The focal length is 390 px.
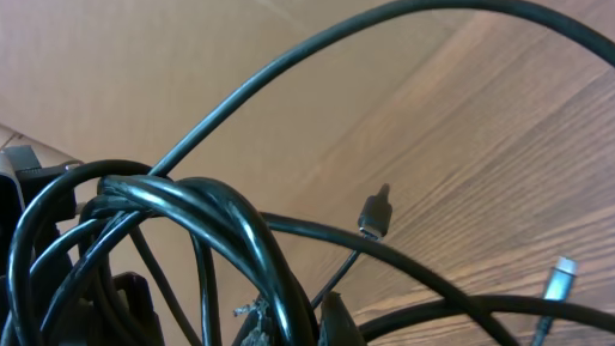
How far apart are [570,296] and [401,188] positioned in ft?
0.867

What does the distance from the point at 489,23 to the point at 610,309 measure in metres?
0.387

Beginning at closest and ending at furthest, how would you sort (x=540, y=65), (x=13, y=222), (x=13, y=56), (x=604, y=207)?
(x=13, y=222), (x=604, y=207), (x=540, y=65), (x=13, y=56)

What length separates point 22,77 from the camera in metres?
0.815

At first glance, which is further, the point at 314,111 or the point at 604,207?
the point at 314,111

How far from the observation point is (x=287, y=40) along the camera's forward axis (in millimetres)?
640

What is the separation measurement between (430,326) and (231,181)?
0.668 metres

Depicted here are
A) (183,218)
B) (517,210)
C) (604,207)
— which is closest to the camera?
(183,218)

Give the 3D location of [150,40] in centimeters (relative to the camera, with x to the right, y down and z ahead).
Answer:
(-27.8, -23.5, 68.4)

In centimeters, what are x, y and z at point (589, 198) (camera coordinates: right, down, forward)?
(21.5, 1.9, 29.1)

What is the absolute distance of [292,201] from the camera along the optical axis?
877mm

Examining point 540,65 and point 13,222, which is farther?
point 540,65

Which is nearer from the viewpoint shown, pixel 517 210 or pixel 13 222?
pixel 13 222

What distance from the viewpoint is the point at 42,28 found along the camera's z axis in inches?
27.70

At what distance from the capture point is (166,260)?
102.7 cm

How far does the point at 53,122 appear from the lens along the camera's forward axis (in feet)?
3.016

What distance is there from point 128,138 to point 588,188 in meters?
0.882

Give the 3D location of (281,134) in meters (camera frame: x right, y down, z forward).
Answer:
(-0.053, -0.079, 0.804)

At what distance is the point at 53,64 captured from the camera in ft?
2.521

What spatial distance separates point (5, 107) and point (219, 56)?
59.8 centimetres

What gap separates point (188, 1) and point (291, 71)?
199mm

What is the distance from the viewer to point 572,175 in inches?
12.24

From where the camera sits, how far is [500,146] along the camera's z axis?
393 mm
